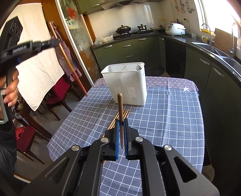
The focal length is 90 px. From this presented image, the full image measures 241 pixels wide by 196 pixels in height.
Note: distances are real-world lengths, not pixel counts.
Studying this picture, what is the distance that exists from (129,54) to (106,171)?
5.913ft

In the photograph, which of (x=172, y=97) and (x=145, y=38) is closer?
(x=172, y=97)

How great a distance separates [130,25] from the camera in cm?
159.9

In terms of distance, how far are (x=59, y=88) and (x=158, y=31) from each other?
2.070 meters

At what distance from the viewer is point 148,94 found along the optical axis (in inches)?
15.54

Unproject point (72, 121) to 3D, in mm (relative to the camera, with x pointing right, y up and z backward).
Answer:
(-227, -106, -399)

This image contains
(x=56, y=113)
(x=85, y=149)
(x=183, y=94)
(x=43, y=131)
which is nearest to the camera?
(x=85, y=149)

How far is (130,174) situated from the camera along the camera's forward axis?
7.54 inches

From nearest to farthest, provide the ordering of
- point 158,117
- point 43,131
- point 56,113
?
point 158,117 < point 43,131 < point 56,113

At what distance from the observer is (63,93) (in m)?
1.264

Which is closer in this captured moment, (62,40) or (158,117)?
(158,117)

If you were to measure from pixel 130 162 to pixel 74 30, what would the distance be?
162.4 cm

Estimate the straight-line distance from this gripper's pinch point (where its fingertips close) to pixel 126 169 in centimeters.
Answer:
17.8

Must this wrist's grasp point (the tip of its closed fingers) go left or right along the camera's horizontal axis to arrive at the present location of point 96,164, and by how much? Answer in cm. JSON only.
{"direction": "left", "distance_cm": 1.8}

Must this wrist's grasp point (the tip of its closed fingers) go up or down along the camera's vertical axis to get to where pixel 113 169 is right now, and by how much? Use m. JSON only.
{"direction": "down", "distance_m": 0.166}

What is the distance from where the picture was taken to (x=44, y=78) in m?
0.805

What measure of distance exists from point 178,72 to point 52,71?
169.6 cm

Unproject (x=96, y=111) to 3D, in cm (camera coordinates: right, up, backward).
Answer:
(-10.3, -5.4, -40.6)

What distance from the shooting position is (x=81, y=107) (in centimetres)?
45.9

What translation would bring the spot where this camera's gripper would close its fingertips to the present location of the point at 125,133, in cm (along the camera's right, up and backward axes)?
(0.5, 0.1, 3.7)

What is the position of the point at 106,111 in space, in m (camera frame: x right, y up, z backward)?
(-0.057, -0.051, -0.389)

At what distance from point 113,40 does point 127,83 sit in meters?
1.626

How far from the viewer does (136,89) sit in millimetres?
301

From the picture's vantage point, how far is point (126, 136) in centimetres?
8.7

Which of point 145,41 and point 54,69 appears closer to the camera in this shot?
point 54,69

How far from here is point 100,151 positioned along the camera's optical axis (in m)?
0.068

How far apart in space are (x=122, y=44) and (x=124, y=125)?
5.668ft
